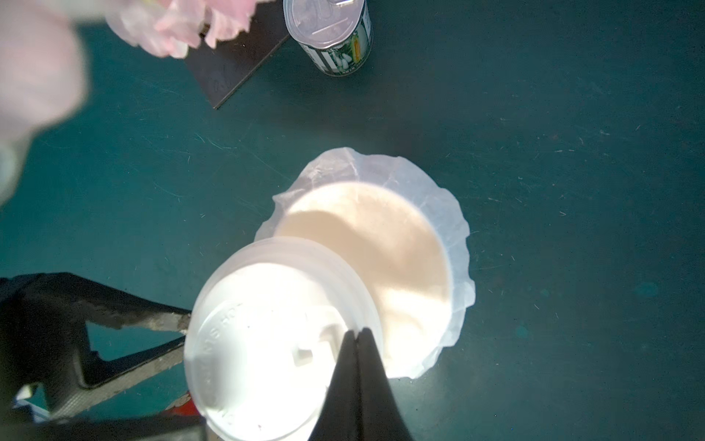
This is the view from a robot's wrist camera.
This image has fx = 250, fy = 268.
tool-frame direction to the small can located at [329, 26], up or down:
up
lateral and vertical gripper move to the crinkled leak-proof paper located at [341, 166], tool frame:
left 0.6 cm and up 5.5 cm
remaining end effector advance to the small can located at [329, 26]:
20.8 cm
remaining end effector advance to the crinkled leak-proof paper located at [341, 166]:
4.7 cm
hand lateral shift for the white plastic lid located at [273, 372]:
left 2.8 cm
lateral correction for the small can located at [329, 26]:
left
